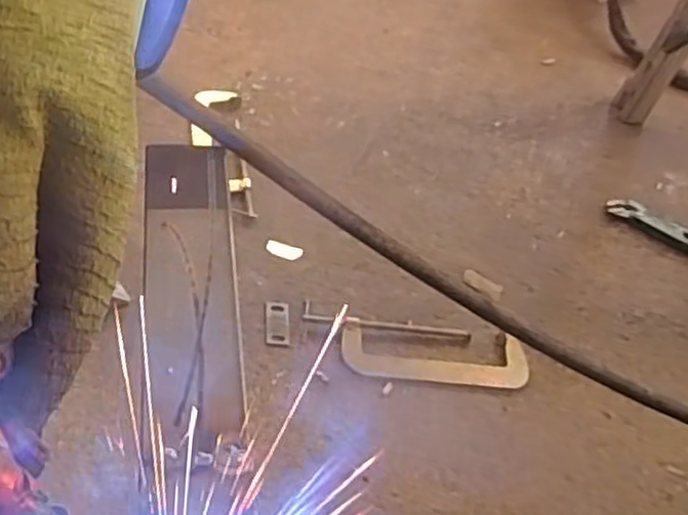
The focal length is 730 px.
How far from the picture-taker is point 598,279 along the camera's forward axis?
162.9cm

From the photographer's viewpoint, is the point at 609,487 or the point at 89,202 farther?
the point at 609,487

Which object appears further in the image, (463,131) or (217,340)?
(463,131)

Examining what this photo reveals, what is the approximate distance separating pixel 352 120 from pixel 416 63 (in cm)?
31.7

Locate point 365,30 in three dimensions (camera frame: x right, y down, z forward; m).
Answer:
(0.044, -0.630, 2.135)

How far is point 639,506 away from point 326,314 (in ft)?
1.967

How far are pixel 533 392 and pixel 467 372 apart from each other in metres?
0.125

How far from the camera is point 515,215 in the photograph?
1.701 m

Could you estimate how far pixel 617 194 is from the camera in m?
1.849

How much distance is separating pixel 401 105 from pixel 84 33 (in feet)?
5.618

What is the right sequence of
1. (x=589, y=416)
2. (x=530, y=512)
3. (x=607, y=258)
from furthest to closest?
1. (x=607, y=258)
2. (x=589, y=416)
3. (x=530, y=512)

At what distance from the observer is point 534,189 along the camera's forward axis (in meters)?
1.768

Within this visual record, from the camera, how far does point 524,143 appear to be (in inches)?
75.87

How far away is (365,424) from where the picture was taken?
49.99 inches

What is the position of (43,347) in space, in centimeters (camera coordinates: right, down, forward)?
(-9.3, 2.8, 21.4)

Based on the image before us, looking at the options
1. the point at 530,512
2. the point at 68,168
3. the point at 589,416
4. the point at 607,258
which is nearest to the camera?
the point at 68,168

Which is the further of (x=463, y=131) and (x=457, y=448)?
(x=463, y=131)

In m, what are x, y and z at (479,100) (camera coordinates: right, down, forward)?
(0.317, -0.387, 1.962)

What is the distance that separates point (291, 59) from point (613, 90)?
826 mm

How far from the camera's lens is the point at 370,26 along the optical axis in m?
2.147

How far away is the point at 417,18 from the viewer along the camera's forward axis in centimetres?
222.3

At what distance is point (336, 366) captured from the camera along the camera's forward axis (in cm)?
132.0

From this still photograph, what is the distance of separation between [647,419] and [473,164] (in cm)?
66.2
